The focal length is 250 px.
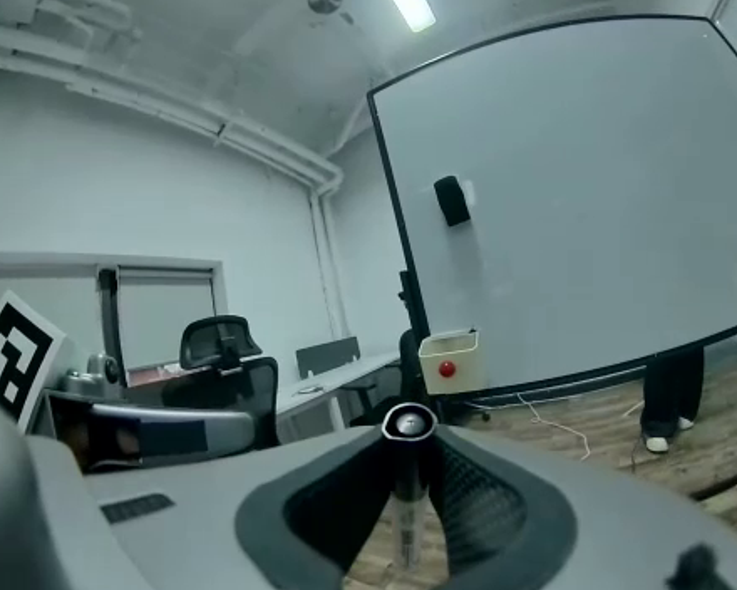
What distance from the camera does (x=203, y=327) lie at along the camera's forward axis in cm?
94.5

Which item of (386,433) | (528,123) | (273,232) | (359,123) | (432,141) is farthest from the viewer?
(359,123)

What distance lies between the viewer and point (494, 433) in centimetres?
168.7

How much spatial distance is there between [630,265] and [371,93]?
2.716 feet

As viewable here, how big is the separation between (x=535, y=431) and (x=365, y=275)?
2176 mm

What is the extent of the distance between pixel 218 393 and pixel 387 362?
1.399m

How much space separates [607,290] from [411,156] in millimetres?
550

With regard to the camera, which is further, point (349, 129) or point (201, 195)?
point (349, 129)

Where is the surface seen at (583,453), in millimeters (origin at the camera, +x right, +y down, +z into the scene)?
(1248, 958, 1019)

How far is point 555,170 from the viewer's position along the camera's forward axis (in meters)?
0.419

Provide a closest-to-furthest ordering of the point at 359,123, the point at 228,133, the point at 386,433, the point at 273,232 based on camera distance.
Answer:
the point at 386,433 → the point at 228,133 → the point at 273,232 → the point at 359,123

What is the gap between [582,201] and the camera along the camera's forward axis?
393 millimetres

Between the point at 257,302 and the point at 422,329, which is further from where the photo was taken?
the point at 257,302

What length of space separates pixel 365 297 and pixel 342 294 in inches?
11.59

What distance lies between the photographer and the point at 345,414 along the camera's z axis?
2.305 m

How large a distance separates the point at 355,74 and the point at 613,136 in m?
2.841

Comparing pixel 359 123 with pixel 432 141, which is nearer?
pixel 432 141

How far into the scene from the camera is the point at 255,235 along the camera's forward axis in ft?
7.401

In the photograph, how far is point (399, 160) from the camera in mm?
612

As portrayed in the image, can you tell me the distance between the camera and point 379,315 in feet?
8.809

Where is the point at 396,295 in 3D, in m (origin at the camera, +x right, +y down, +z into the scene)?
(0.281, 0.008, 2.585)

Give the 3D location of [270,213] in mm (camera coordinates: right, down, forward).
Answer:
(-985, -802, 2442)

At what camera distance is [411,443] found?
0.301 feet
